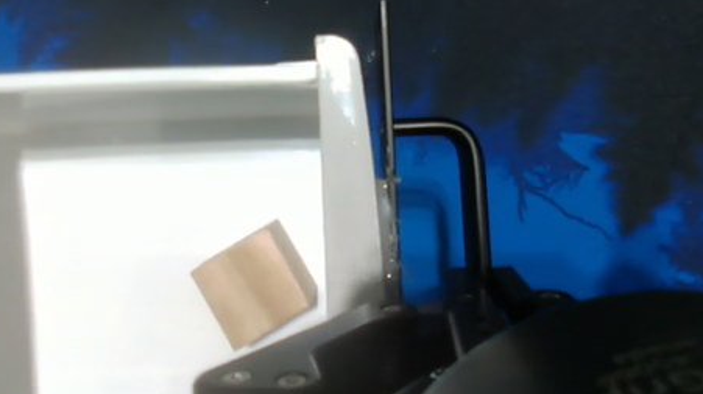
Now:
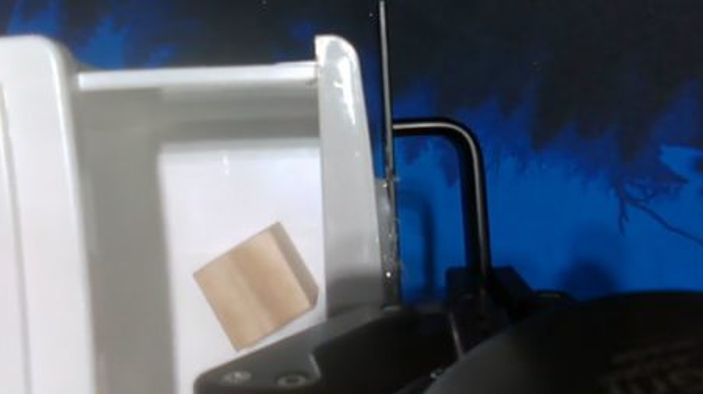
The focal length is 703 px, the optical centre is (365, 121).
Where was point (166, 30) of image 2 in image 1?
[60, 21]
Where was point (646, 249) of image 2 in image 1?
[546, 239]
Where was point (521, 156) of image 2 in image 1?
[419, 145]
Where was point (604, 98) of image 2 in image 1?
[503, 86]
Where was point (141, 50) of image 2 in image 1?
[35, 42]
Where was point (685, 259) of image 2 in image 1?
[586, 248]
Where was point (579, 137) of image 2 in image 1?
[477, 125]
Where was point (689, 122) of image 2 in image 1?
[590, 108]
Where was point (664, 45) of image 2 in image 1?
[565, 31]
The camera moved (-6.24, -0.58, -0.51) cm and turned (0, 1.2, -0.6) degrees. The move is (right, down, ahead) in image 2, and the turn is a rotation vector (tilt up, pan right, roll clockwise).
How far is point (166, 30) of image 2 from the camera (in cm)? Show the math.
Match in image 1: (60, 21)
Lens distortion: small
Without the rotation = (60, 21) rotated by (0, -1.2, 0.6) degrees = (43, 17)
Shift in x = 43 - 166 = -123 px
Pixels from centre = 43 - 365 = -322 px
Depth = (focal length · move right - pixels from centre · move ahead) / shift = (703 · (-6.24) - (-322) · (-0.51)) / (-123) = (-4386.72 - 164.22) / (-123) = -4550.94 / (-123) = 37.0 cm
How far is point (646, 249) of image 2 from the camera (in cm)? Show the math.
Match in image 1: (546, 239)
Lens distortion: small
Without the rotation = (546, 239) rotated by (0, -1.2, 0.6) degrees = (529, 240)
Shift in x = 529 - 646 = -117 px
Pixels from centre = 529 - 365 = 164 px
Depth = (focal length · move right - pixels from centre · move ahead) / shift = (703 · (-6.24) - 164 · (-0.51)) / (-117) = (-4386.72 - (-83.64)) / (-117) = -4303.08 / (-117) = 36.8 cm
